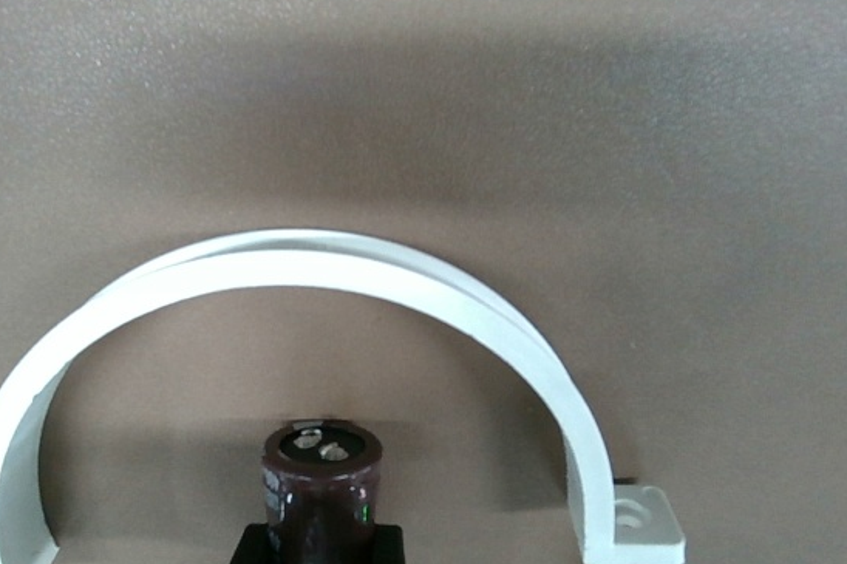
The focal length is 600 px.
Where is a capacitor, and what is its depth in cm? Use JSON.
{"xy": [320, 462], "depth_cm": 14.2}
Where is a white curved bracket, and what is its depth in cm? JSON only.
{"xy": [626, 526], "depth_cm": 15.5}
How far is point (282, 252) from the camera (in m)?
0.121
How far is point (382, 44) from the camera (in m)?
0.125
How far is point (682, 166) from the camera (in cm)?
13.6
